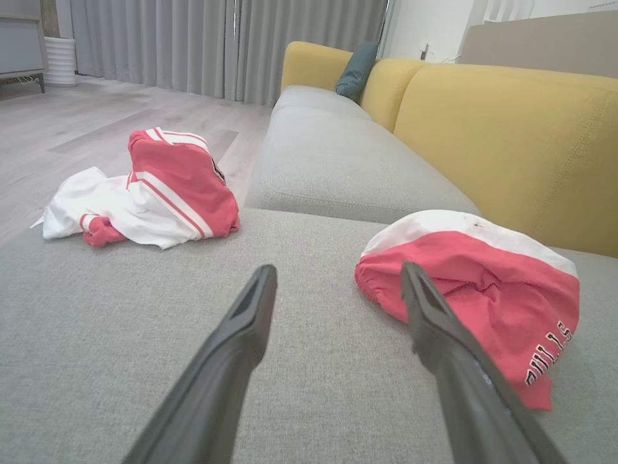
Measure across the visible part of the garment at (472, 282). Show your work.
Real size ≈ 16.7 cm
Endpoints: (389, 226), (567, 345)
Size in the image = √((567 - 389)² + (345 - 226)²) = 214 px
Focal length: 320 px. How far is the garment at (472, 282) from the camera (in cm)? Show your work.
Distance = focal length · real size / size in the image = 320 · 16.7 / 214 = 25.0 cm
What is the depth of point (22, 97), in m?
2.041
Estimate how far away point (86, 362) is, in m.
0.209
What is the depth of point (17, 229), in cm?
88.1
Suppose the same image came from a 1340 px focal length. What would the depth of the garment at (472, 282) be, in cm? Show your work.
Distance = focal length · real size / size in the image = 1340 · 16.7 / 214 = 104.6 cm
